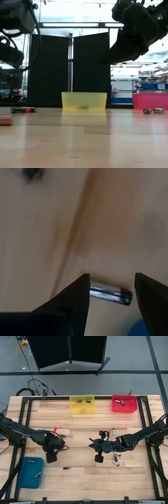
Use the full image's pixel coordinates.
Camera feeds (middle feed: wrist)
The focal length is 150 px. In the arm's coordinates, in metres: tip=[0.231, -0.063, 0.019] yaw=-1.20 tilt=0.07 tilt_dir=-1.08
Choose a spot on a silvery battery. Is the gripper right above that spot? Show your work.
Silvery battery: pixel (110, 295)
Where the gripper would land: (108, 265)
Gap right in the picture: about 0.001 m
Gap up in the picture: about -0.028 m
Picture right, in the arm's axes = (cos(yaw), sin(yaw)) = (cos(-1.20), sin(-1.20)) = (0.362, -0.932)
Picture up, in the arm's axes = (-sin(yaw), cos(yaw)) = (0.932, 0.362)
Move = gap right * picture right + gap up * picture up = 0.001 * (0.362, -0.932) + (-0.028) * (0.932, 0.362) = (-0.026, -0.011) m
New position = tip + move = (0.231, -0.063) + (-0.026, -0.011) = (0.205, -0.074) m
Length of the move = sqrt((-0.026)^2 + (-0.011)^2) = 0.028 m
Lined up (within 0.02 m)? 0.028 >= 0.02, so no
